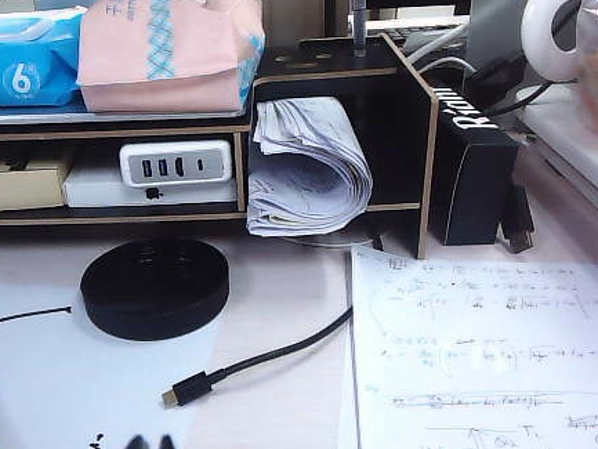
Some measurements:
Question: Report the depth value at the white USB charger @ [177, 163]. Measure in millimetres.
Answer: 432 millimetres

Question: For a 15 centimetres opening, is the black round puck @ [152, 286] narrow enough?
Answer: yes

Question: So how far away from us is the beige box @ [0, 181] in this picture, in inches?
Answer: 17.9 inches

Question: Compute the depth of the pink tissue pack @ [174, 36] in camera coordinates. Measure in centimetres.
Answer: 40.5 centimetres

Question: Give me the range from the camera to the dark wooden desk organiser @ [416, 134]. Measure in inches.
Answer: 17.4 inches

